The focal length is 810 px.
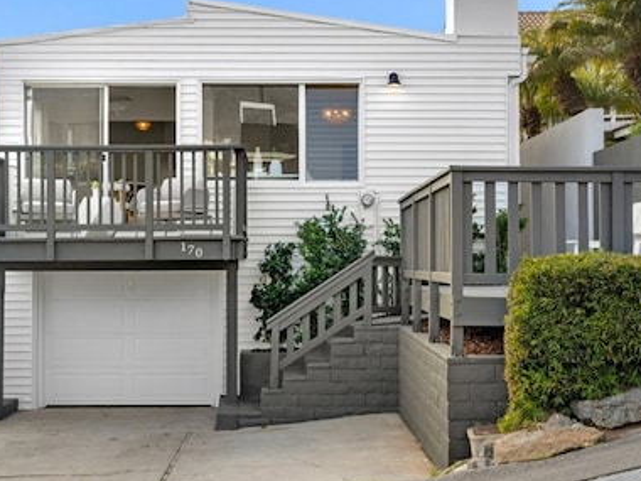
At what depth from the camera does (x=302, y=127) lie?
10.2 meters

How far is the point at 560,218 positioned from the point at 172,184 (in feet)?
14.8

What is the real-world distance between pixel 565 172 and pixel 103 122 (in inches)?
245

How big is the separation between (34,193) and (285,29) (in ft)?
12.1

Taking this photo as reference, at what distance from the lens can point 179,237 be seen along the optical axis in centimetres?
871

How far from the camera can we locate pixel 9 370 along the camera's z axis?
995 centimetres

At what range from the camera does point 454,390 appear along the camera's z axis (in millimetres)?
5919

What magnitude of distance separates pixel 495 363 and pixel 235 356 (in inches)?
157

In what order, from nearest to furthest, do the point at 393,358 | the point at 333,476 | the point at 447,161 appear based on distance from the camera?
the point at 333,476 < the point at 393,358 < the point at 447,161

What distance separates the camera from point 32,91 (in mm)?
10096

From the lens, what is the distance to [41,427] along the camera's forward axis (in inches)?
346

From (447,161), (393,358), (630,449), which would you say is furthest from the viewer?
(447,161)

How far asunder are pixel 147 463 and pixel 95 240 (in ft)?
8.71

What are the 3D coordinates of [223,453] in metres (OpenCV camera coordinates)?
(-0.88, 1.92, 7.31)

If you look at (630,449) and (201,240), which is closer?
(630,449)

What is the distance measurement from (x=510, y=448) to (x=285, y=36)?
6.47 meters

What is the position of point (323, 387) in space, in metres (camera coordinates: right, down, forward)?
(0.02, 1.55, 8.57)

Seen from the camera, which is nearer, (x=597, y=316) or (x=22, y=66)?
(x=597, y=316)

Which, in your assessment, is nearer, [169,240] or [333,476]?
[333,476]

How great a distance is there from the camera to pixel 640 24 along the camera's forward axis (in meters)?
16.2

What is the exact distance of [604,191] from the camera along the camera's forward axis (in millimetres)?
6088

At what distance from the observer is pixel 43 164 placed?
9.04 metres

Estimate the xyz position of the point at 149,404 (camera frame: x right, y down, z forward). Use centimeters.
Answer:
(-216, 206, 1012)
